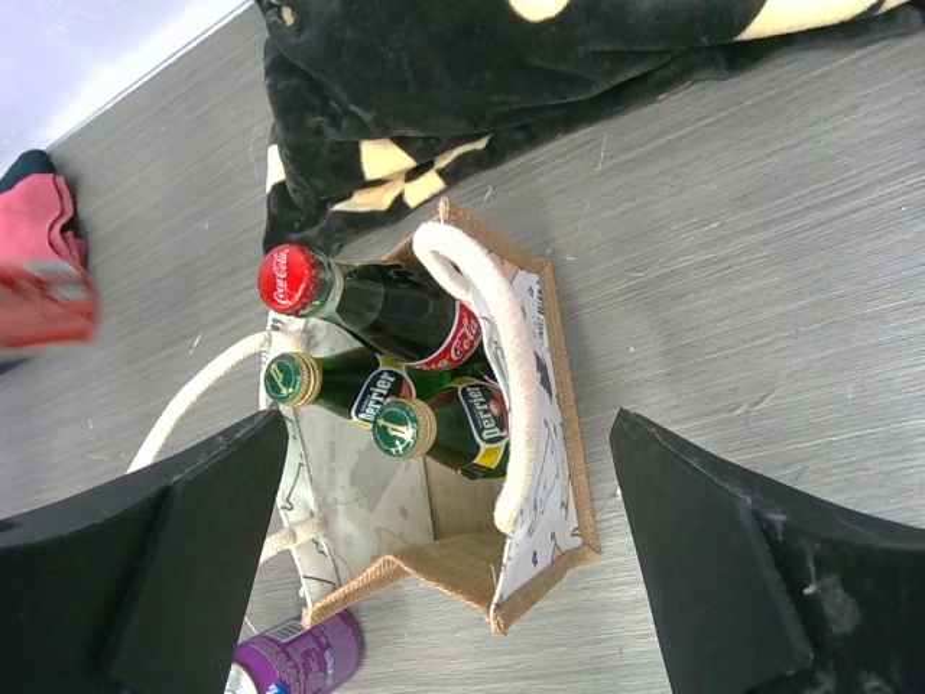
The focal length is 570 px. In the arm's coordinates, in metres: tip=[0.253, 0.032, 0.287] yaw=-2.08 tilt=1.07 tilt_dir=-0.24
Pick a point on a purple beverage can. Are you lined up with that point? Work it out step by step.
Purple beverage can: pixel (291, 658)
Spot straight below the gripper: (511, 423)
Gap right in the image ≈ -0.222 m
Gap up in the image ≈ -0.163 m
Image right, in the arm's axes = (cos(yaw), sin(yaw)) = (cos(-2.08), sin(-2.08)) = (-0.487, -0.873)
Image up, in the arm's axes = (-sin(yaw), cos(yaw)) = (0.873, -0.487)
Move = gap right × image right + gap up × image up = -0.222 × (-0.487, -0.873) + (-0.163) × (0.873, -0.487) = (-0.034, 0.273) m
Target = tip + move = (0.253, 0.032) + (-0.034, 0.273) = (0.219, 0.305) m
Length of the move = √((-0.034)² + 0.273²) = 0.275 m
Lined up (within 0.02 m)? 0.275 ≥ 0.02, so no
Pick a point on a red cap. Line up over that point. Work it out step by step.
Red cap: pixel (286, 282)
Spot straight below the gripper: (511, 423)
Gap right in the image ≈ -0.080 m
Gap up in the image ≈ 0.054 m
Image right, in the arm's axes = (cos(yaw), sin(yaw)) = (cos(-2.08), sin(-2.08)) = (-0.487, -0.873)
Image up, in the arm's axes = (-sin(yaw), cos(yaw)) = (0.873, -0.487)
Move = gap right × image right + gap up × image up = -0.080 × (-0.487, -0.873) + 0.054 × (0.873, -0.487) = (0.086, 0.044) m
Target = tip + move = (0.253, 0.032) + (0.086, 0.044) = (0.339, 0.076) m
Length of the move = √(0.086² + 0.044²) = 0.097 m
Already lined up (within 0.02 m)? 0.097 ≥ 0.02, so no
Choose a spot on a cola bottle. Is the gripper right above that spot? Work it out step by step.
Cola bottle: pixel (393, 307)
Spot straight below the gripper: (511, 423)
Gap right in the image ≈ -0.071 m
Gap up in the image ≈ 0.055 m
Image right, in the arm's axes = (cos(yaw), sin(yaw)) = (cos(-2.08), sin(-2.08)) = (-0.487, -0.873)
Image up, in the arm's axes = (-sin(yaw), cos(yaw)) = (0.873, -0.487)
Move = gap right × image right + gap up × image up = -0.071 × (-0.487, -0.873) + 0.055 × (0.873, -0.487) = (0.083, 0.035) m
Target = tip + move = (0.253, 0.032) + (0.083, 0.035) = (0.336, 0.067) m
Length of the move = √(0.083² + 0.035²) = 0.090 m
Lined up (within 0.02 m)? 0.090 ≥ 0.02, so no
